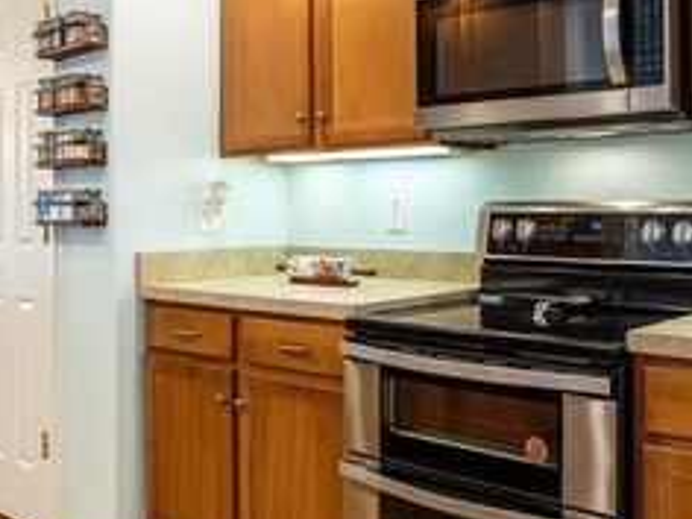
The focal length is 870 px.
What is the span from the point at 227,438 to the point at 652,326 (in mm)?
1434

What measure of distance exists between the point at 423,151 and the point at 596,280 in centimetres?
76

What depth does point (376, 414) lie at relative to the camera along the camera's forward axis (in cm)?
218

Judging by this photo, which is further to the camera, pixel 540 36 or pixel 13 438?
pixel 13 438

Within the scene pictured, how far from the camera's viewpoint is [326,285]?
9.28ft

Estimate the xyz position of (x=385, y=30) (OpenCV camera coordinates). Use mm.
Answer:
(129, -690, 2578)

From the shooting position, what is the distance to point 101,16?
290cm

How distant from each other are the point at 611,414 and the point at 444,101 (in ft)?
3.36

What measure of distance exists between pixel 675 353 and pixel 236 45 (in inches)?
78.0

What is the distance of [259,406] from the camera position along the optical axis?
262 centimetres

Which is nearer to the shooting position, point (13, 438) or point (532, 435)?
point (532, 435)

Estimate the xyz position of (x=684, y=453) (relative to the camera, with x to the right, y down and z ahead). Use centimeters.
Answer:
(67, 38, 166)

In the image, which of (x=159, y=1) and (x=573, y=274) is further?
(x=159, y=1)

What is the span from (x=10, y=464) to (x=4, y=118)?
129 cm

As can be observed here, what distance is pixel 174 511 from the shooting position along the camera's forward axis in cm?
294

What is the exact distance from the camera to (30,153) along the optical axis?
3.29m

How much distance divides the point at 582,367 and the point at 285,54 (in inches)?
63.1

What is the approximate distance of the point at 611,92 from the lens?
195 centimetres

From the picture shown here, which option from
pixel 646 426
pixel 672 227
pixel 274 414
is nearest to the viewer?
pixel 646 426

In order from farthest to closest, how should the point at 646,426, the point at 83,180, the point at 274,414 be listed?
the point at 83,180 > the point at 274,414 > the point at 646,426

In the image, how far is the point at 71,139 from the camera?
2.94 meters

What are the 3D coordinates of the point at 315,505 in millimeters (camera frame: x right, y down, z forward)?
(-67, 667, 2481)

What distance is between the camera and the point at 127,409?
299 centimetres
